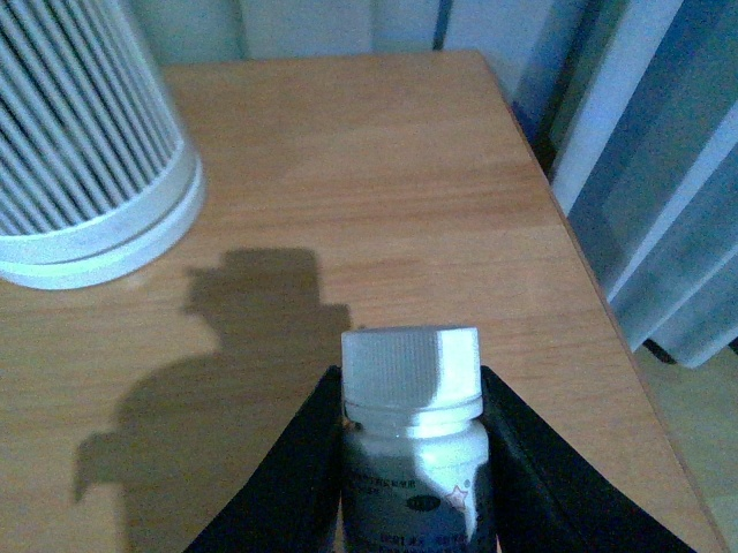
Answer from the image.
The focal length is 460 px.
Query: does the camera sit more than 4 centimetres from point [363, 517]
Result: Yep.
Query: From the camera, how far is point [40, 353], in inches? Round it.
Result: 8 inches.
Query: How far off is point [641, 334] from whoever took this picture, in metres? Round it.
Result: 0.65 metres.
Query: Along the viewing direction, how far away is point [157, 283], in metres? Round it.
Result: 0.23 metres.
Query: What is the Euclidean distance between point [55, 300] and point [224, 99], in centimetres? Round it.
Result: 17 centimetres.
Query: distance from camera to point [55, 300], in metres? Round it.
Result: 0.22 metres.
